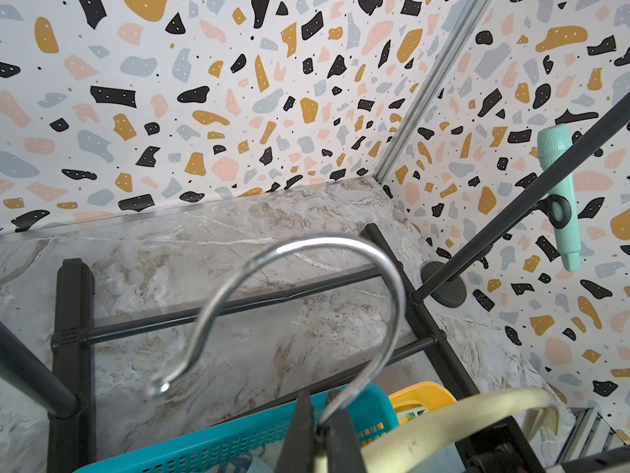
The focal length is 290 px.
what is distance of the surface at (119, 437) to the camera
Approx. 34.1 cm.
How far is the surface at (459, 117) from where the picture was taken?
Approx. 72.1 cm.
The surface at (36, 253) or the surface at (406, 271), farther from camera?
The surface at (406, 271).
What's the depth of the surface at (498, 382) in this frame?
Approx. 58.0 cm.
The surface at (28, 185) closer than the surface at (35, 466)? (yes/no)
No.
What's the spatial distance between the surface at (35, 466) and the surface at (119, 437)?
Approx. 7.5 cm.
